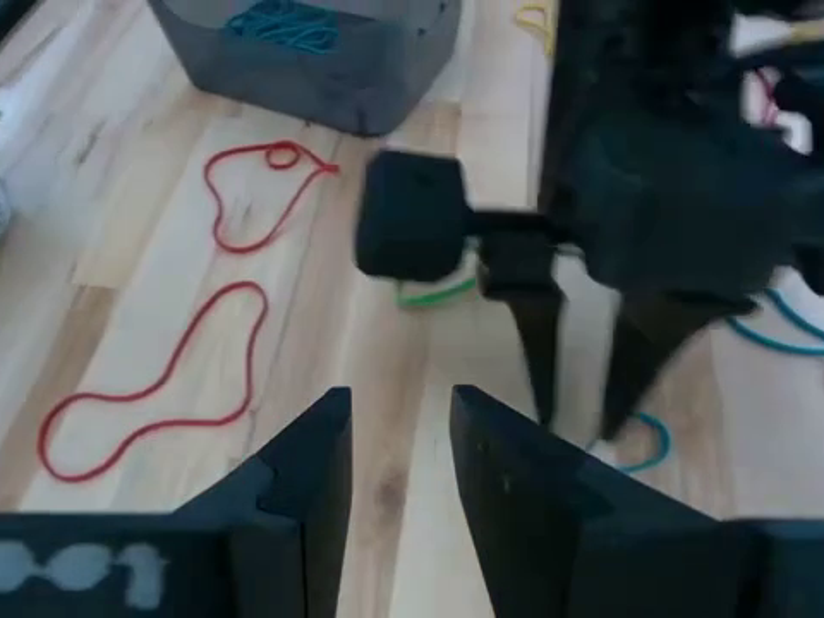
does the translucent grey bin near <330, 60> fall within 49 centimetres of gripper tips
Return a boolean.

true

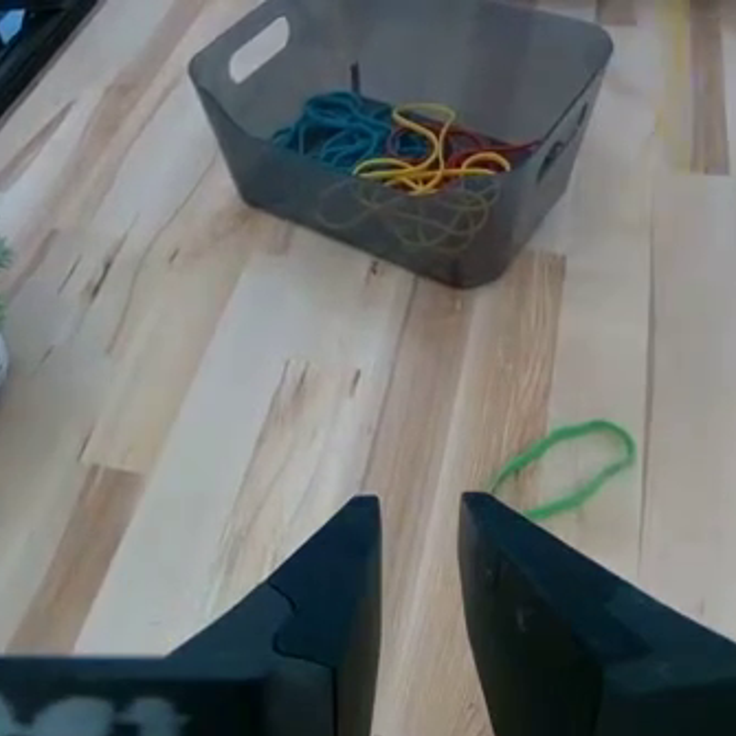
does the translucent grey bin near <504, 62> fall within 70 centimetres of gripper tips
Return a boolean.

true

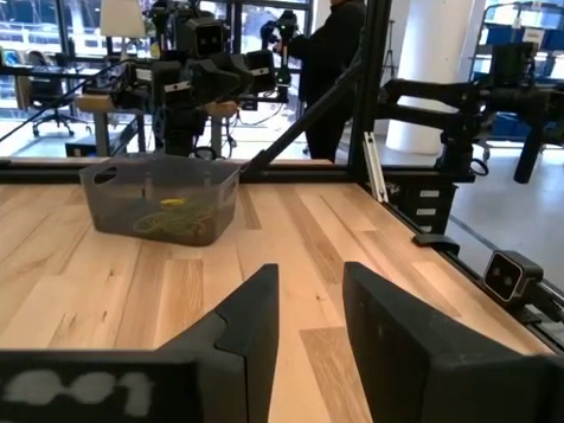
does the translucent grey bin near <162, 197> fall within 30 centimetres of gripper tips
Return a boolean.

false

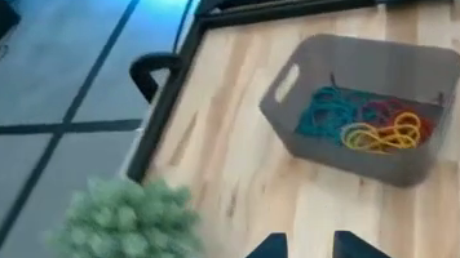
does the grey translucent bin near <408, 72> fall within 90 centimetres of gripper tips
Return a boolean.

true

